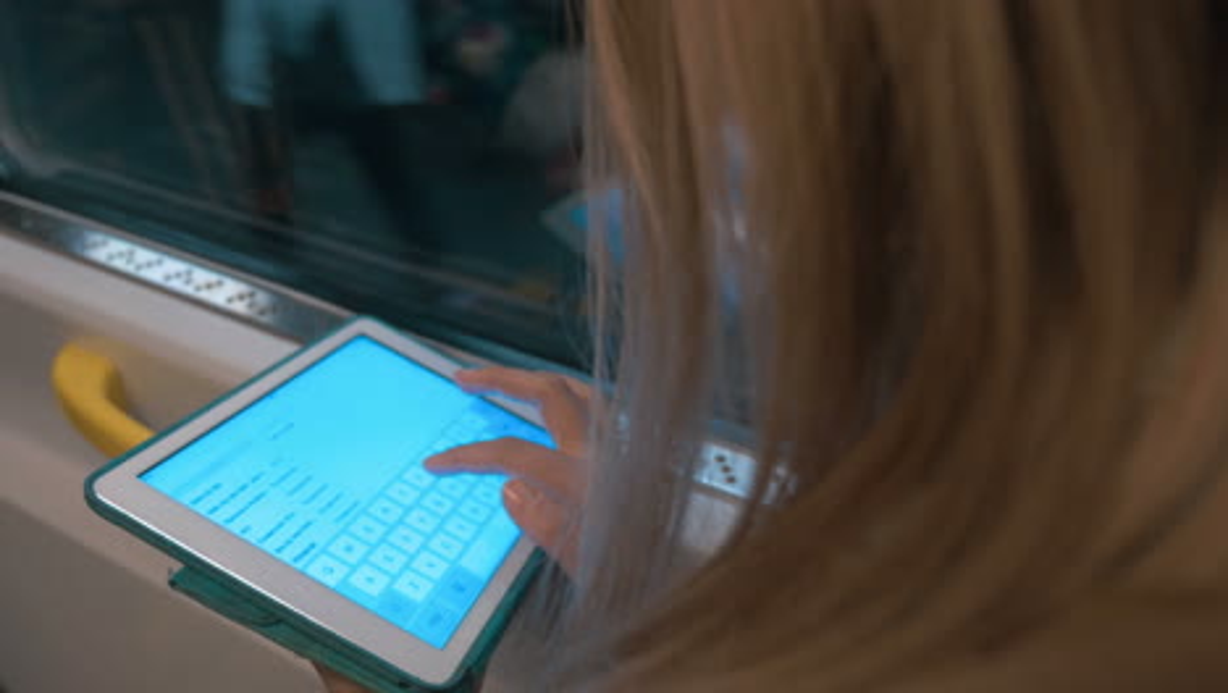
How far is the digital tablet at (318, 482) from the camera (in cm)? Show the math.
Edges: (91, 476), (469, 692)
Physical size ≈ 33.8 cm
Size in pixels = √((469 - 91)² + (692 - 476)²) = 435 px
Focal length ≈ 780 px
Distance from the camera = focal length × physical size / size in pixels = 780 × 33.8 / 435 = 60.6 cm
